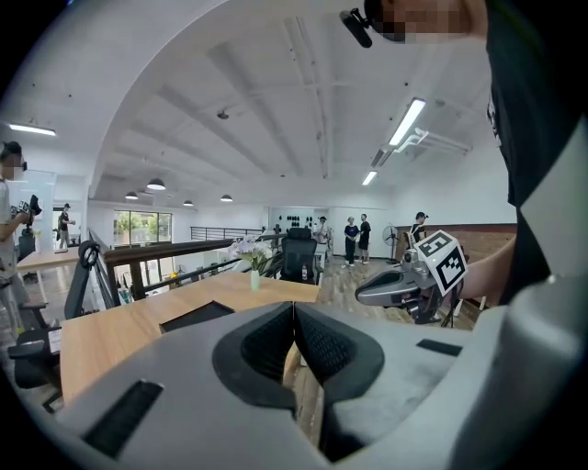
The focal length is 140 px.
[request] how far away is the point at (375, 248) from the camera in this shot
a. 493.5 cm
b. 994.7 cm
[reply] a.
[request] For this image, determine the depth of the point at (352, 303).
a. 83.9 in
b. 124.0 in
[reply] a.
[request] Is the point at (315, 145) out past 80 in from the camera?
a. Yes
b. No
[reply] a.
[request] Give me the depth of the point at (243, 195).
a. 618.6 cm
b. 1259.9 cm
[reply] a.
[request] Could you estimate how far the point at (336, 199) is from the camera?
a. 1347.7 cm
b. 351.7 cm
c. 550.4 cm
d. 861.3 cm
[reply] c.
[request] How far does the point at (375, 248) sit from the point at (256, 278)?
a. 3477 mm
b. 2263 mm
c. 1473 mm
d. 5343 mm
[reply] d.
